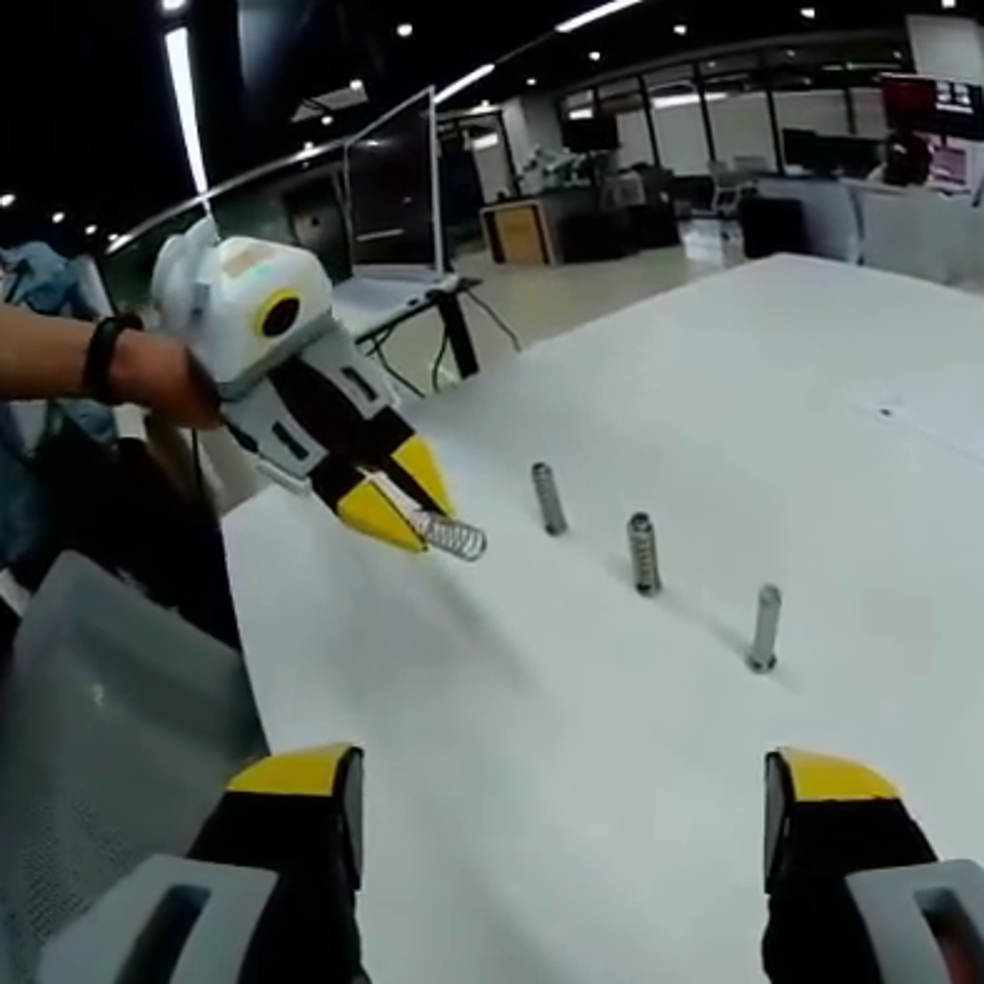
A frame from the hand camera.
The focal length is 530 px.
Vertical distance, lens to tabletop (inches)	10
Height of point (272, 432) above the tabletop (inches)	7
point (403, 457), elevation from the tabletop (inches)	5
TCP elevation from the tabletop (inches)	5
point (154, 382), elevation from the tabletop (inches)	8
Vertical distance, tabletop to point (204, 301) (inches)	10
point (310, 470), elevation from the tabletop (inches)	6
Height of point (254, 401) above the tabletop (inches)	7
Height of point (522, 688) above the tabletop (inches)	0
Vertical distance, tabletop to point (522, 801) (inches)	0
